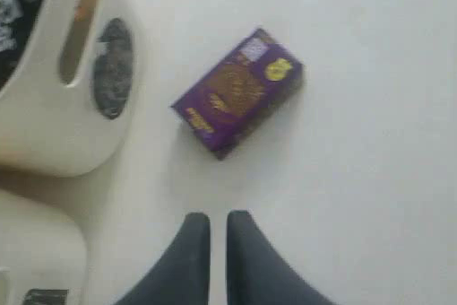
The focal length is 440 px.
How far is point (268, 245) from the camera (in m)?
0.099
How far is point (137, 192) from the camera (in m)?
0.340
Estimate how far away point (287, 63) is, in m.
0.299
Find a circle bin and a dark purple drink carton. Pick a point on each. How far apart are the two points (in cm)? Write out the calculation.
Circle bin: pixel (47, 135), depth: about 26.9 cm
Dark purple drink carton: pixel (237, 92), depth: about 30.3 cm
Offset in the image plane: about 12.0 cm
Depth offset = 30.3 - 26.9 = 3.4 cm
Distance = sqrt(offset in the image plane^2 + depth offset^2) = sqrt(12.0^2 + 3.4^2) = 12.5 cm
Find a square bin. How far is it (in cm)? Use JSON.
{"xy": [3, 259], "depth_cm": 24.1}
